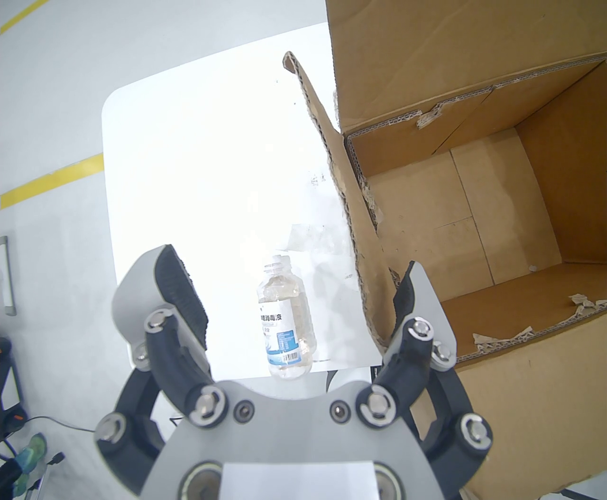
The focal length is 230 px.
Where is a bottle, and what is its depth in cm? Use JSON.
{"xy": [287, 328], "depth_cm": 31.6}
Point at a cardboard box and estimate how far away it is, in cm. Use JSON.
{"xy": [468, 158], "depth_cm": 33.7}
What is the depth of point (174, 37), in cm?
107.8
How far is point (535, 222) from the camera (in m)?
0.320
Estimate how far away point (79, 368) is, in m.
1.150
